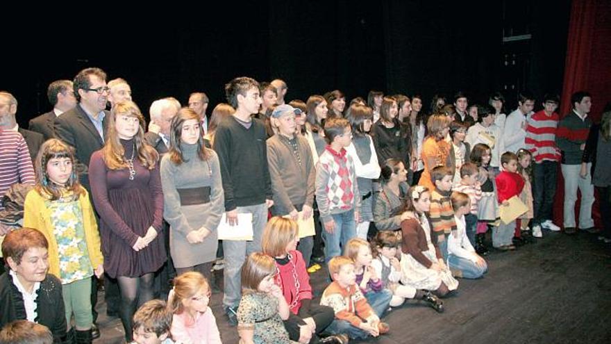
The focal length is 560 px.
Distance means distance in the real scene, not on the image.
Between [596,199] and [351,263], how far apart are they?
372 centimetres

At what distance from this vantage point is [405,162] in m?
5.30

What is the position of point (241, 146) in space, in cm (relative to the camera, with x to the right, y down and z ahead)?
(-42, -16, 366)

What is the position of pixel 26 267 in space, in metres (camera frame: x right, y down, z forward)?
(-1.26, 0.43, 2.51)

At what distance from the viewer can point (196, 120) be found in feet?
10.9

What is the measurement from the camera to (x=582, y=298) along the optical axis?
4.14m

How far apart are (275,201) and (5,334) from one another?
2.09 metres

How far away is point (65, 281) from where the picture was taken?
115 inches

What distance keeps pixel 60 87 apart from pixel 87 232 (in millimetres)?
1509

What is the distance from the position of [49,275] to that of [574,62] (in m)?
5.84

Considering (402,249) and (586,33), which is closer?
(402,249)

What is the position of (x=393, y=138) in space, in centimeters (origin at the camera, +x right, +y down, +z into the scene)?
(81, -31, 511)

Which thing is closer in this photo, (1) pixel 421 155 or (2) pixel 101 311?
(2) pixel 101 311

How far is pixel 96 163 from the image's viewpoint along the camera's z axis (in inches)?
118

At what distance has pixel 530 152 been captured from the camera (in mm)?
6059

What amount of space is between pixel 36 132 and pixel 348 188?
7.46ft

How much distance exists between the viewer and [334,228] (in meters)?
4.27

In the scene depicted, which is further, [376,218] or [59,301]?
[376,218]

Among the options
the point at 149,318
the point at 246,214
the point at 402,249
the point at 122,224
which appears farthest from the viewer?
the point at 402,249

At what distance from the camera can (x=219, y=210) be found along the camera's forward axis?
11.3 ft

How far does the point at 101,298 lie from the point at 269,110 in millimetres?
1984

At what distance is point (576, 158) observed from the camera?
5.93 meters

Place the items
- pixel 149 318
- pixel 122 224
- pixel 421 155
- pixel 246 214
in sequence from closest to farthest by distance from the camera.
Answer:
pixel 149 318 → pixel 122 224 → pixel 246 214 → pixel 421 155
